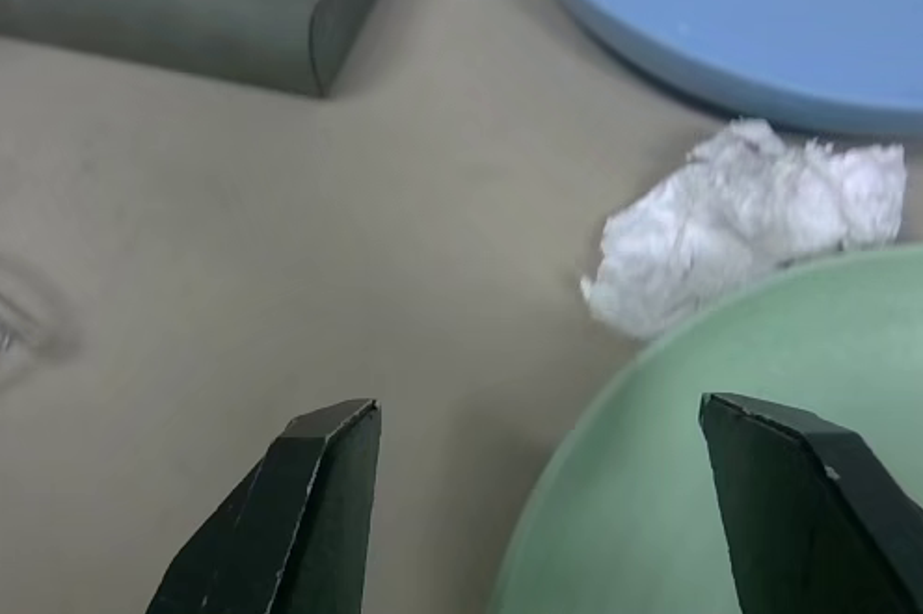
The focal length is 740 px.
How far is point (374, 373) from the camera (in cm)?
14.8
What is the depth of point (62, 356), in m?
0.15
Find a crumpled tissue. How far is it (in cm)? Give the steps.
Location: (741, 218)
Opposite edges: (589, 273), (900, 145)
Size in pixels = √((900 − 589)² + (273 − 145)²) = 336 px
Actual size ≈ 7.6 cm
Depth = focal length × actual size / size in pixels = 740 × 7.6 / 336 = 16.7 cm
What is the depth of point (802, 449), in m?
0.08
